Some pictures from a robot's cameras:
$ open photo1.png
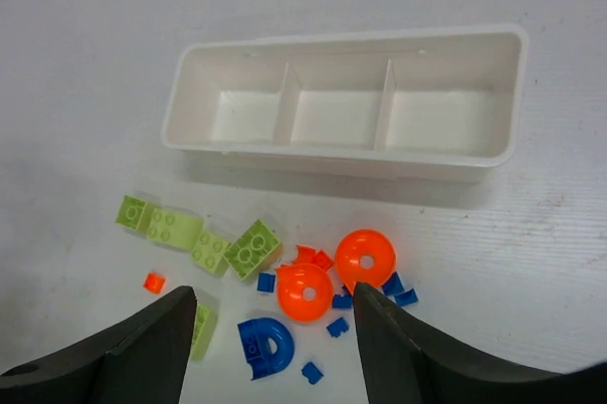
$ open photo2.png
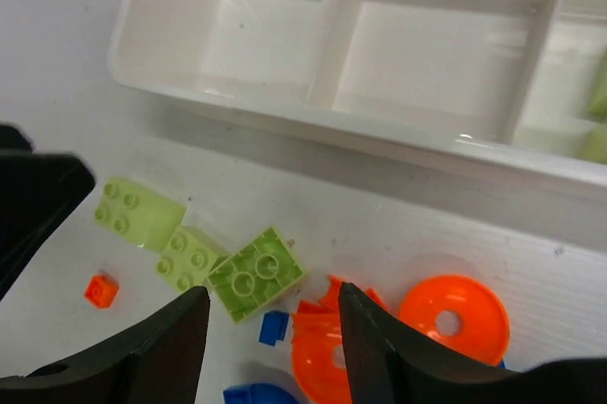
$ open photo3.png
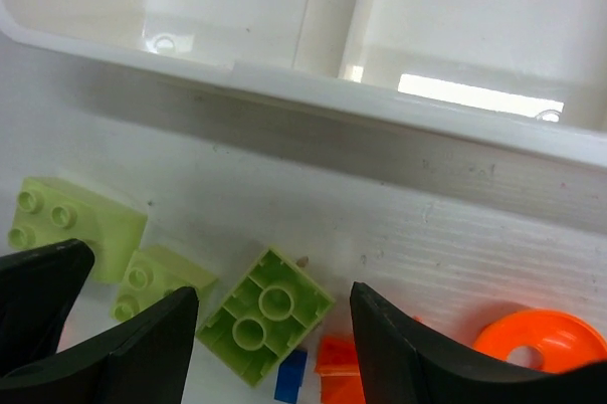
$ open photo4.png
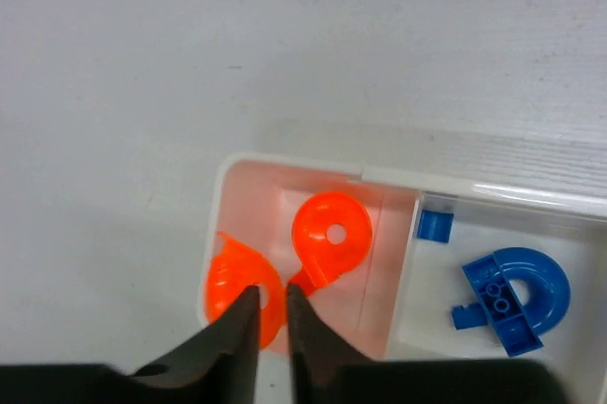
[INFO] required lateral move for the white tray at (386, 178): right
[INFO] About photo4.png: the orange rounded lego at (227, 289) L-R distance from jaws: left 0.8 inches
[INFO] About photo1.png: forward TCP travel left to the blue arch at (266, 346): 2.6 inches
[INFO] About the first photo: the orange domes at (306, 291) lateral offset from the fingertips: right 0.8 inches
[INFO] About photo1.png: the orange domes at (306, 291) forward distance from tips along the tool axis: 3.7 inches
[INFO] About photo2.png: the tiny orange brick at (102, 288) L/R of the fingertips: left
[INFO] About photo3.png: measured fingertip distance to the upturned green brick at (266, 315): 0.4 inches
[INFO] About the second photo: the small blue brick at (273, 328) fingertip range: 2.5 inches
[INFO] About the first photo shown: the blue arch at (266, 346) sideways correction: left 0.5 inches
